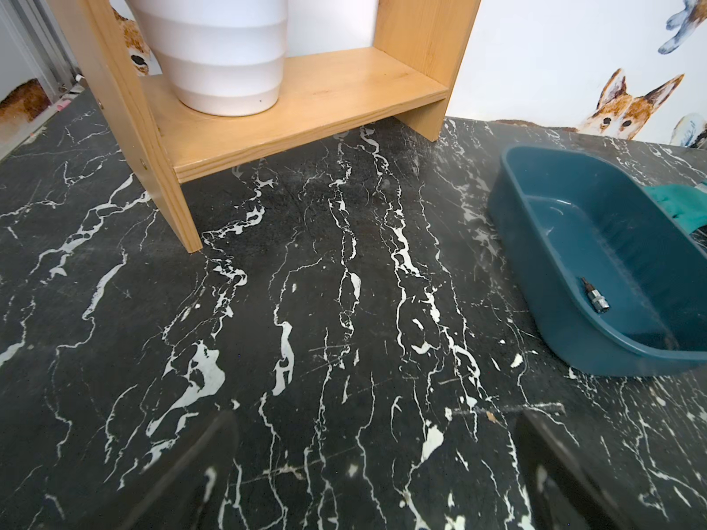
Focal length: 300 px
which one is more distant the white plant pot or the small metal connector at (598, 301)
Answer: The small metal connector
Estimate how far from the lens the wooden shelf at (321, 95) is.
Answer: Approx. 0.322 m
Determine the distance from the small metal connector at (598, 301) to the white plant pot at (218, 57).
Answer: Approx. 0.385 m
